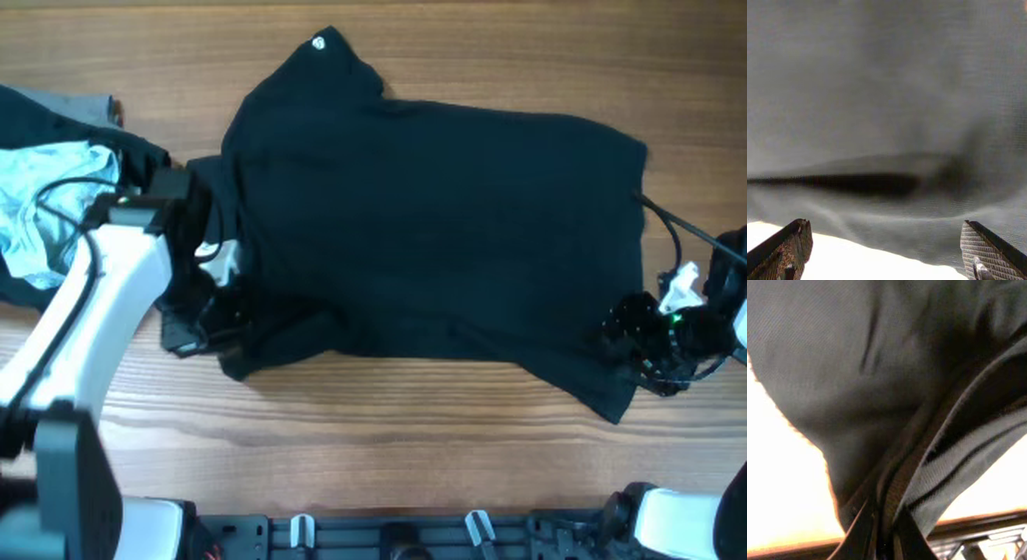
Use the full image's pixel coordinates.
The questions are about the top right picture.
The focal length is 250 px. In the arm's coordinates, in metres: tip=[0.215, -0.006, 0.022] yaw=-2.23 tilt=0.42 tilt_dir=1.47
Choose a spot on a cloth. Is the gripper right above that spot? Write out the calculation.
Cloth: pixel (841, 101)
Spot straight below the gripper: (912, 170)
Error right in the image ≈ -0.035 m
Error up in the image ≈ 0.031 m
Image right, in the arm's axes = (cos(yaw), sin(yaw)) = (cos(-2.23), sin(-2.23)) = (-0.612, -0.790)
Image up, in the arm's axes = (-sin(yaw), cos(yaw)) = (0.790, -0.612)
Move = error right × image right + error up × image up = -0.035 × (-0.612, -0.790) + 0.031 × (0.790, -0.612) = (0.046, 0.009) m
Target = tip + move = (0.215, -0.006) + (0.046, 0.009) = (0.261, 0.003) m
Length of the move = √(0.046² + 0.009²) = 0.047 m
Lined up (within 0.02 m)? 0.047 ≥ 0.02, so no
